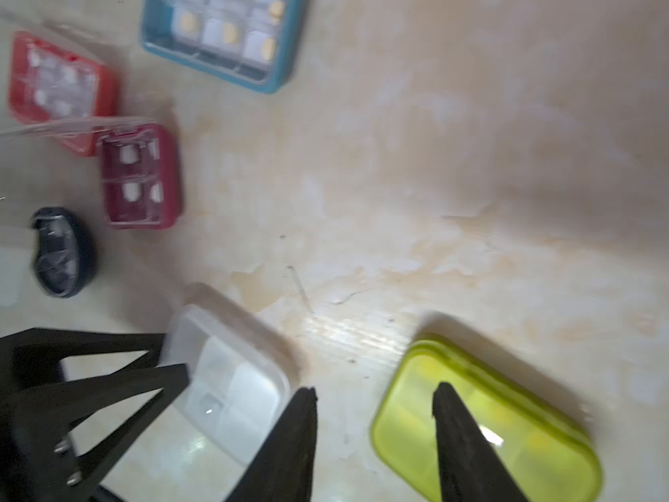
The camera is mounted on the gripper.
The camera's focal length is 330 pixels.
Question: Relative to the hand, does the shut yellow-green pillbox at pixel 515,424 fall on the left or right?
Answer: right

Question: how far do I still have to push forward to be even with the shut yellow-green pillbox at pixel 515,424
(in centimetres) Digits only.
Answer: 3.8

